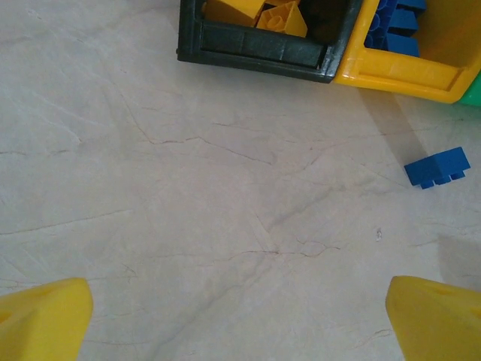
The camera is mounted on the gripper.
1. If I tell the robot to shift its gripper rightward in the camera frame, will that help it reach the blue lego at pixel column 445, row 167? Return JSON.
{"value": "yes"}
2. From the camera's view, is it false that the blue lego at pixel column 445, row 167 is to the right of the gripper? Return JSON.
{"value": "no"}
